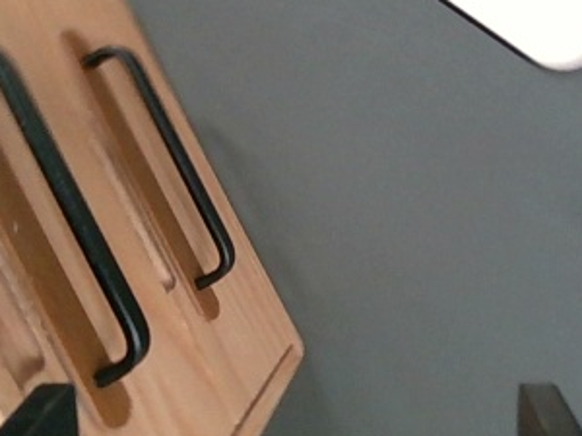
Operator: Of the spot at (220, 111) and the spot at (229, 311), which is a longer way from the camera?
[1] the spot at (220, 111)
[2] the spot at (229, 311)
Robot: [1] the spot at (220, 111)
Operator: Of the spot at (222, 90) and the spot at (70, 276), which is a longer way from the camera?
[1] the spot at (70, 276)
[2] the spot at (222, 90)
Robot: [2] the spot at (222, 90)
Operator: Of the spot at (451, 14) and the spot at (103, 400), which is a longer way from the camera?
[1] the spot at (451, 14)
[2] the spot at (103, 400)
Robot: [1] the spot at (451, 14)
Operator: What's the 3D distance the spot at (451, 14) to the spot at (229, 311)?
[1] 0.560 m
[2] 1.155 m
[3] 0.272 m
[4] 0.132 m
Robot: [3] 0.272 m
